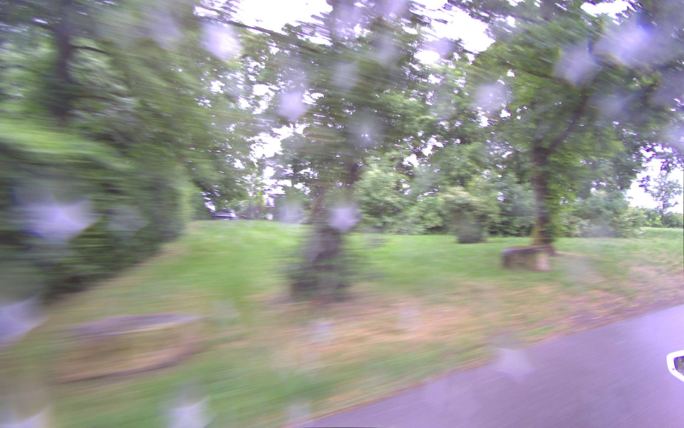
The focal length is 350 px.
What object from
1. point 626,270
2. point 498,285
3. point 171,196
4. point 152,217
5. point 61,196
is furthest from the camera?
point 171,196

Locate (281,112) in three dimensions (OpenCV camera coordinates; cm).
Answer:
(-67, -106, 372)

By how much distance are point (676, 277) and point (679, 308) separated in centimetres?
282

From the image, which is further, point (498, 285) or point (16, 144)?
point (498, 285)

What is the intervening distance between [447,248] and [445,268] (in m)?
2.91

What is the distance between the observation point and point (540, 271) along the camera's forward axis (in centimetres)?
714

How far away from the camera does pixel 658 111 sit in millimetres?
8034

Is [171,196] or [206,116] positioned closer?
[206,116]

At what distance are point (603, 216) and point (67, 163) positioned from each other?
67.1ft

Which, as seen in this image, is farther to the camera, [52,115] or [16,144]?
[52,115]

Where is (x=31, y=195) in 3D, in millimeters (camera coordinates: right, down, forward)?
(-3929, -248, 4402)

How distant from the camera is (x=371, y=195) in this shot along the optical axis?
17.2 m

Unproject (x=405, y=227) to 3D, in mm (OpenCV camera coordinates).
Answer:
(2982, 525, 17018)

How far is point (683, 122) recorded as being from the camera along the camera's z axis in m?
16.7

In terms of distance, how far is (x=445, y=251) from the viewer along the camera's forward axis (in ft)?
31.0

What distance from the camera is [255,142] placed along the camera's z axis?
140 inches

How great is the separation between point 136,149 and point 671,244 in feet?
57.6

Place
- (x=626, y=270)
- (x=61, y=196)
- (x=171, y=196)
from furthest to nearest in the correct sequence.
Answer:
(x=171, y=196), (x=626, y=270), (x=61, y=196)

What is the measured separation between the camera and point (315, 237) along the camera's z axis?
5.22 metres

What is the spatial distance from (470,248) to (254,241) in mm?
6812

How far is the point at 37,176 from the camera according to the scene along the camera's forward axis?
468 cm

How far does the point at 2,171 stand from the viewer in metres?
3.82

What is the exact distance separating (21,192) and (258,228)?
41.0ft
